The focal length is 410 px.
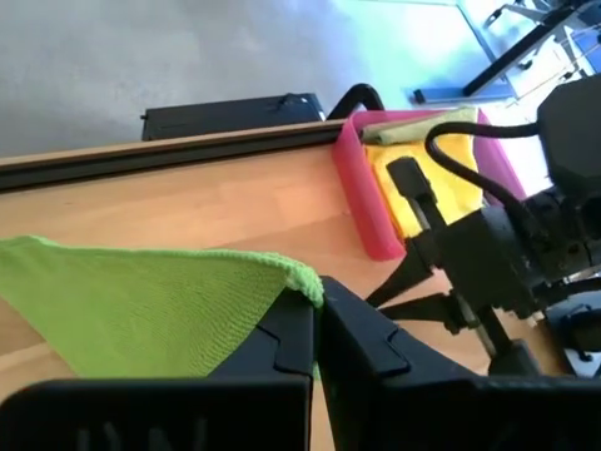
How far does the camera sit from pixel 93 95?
1.294 metres

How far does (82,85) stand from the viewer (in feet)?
4.227

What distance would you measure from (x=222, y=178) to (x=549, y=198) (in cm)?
32.2

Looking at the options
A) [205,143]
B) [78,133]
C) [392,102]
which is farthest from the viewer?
[392,102]

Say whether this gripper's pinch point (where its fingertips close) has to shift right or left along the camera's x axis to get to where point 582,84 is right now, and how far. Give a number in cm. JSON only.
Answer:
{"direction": "right", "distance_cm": 13.5}

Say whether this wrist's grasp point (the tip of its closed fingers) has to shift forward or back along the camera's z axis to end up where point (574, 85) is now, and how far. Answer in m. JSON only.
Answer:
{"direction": "forward", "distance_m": 0.097}

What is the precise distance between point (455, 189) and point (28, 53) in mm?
1385

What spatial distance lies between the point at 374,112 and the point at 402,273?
28.4cm

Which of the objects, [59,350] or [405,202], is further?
[405,202]

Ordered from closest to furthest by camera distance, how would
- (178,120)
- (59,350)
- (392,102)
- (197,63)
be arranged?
(59,350) → (178,120) → (197,63) → (392,102)

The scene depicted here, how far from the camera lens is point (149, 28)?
1507mm

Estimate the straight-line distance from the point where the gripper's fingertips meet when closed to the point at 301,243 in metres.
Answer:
0.371

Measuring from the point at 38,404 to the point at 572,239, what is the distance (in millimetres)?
284

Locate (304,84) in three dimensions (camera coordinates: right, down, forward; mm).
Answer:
(16, -613, 1772)

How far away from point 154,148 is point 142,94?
3.630 ft

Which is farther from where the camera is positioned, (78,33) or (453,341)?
(78,33)

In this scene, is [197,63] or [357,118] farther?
[197,63]

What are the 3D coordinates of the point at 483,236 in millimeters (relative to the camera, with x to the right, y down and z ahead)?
(100, 6, 229)

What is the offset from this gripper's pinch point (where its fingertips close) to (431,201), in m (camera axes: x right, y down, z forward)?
(0.093, -0.038, 0.194)

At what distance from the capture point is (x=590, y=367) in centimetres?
58.5

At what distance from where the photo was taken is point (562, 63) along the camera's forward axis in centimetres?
286.3

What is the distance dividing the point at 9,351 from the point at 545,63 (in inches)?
129.78

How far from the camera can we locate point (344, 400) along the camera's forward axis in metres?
0.068

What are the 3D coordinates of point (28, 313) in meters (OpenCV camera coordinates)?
(-0.230, 0.075, 0.324)

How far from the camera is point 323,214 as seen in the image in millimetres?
510

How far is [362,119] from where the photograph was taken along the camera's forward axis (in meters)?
0.518

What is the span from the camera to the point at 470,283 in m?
0.237
